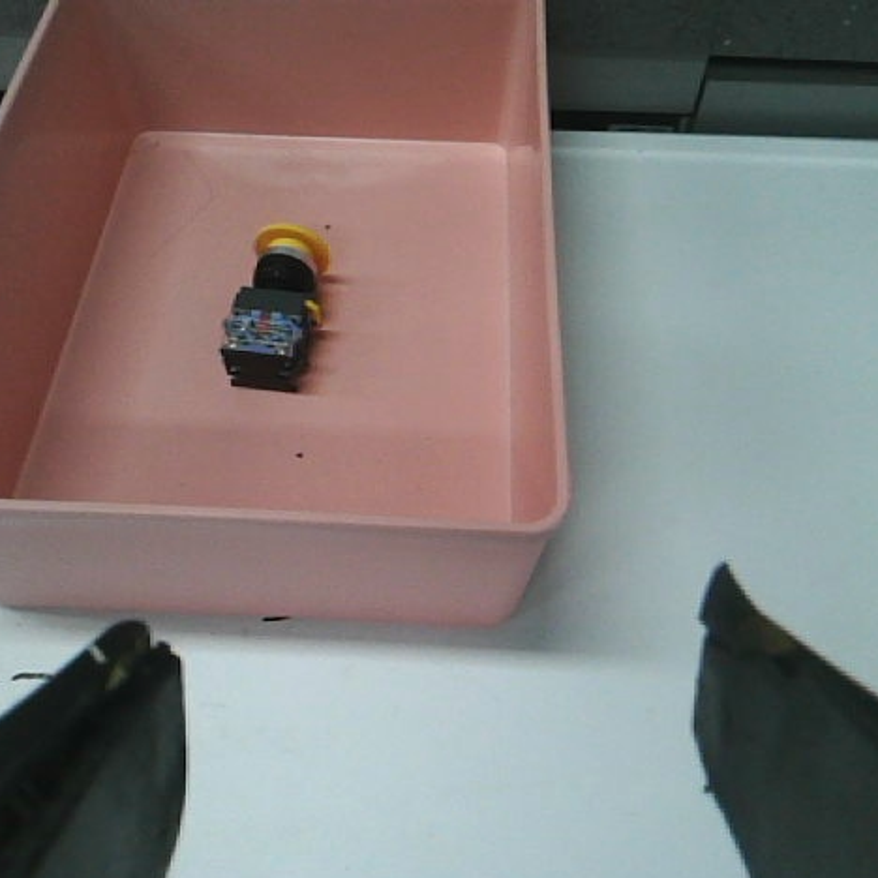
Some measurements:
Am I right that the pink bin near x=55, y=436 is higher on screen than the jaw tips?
Yes
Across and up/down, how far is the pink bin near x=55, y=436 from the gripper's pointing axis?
6.6 inches left, 3.2 inches down
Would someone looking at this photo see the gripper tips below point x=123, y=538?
Yes
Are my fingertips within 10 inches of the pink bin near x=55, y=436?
No
